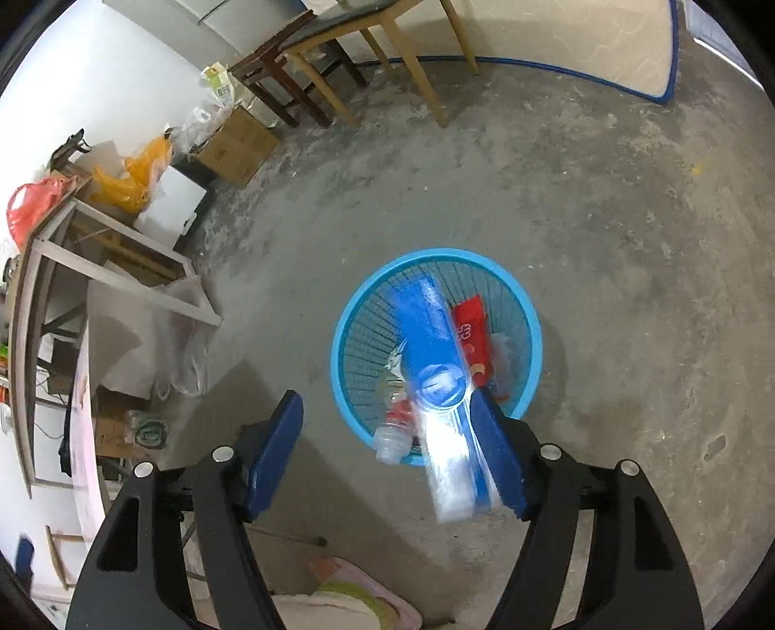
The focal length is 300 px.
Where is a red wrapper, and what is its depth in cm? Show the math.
Position in the image: (472, 335)
Edge pixels: (465, 300), (488, 382)
Size in the image = sqrt((488 - 465)^2 + (382 - 300)^2) = 85 px
Physical size: about 10.6 cm
Distance from the camera = focal length * physical size / size in the image = 300 * 10.6 / 85 = 37.4 cm
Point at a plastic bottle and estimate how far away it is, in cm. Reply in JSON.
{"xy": [393, 436], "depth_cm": 29.4}
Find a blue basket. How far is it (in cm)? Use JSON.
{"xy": [526, 310], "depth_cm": 26.8}
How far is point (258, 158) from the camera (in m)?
1.080
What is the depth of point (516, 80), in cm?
61.9
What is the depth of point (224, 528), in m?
0.047
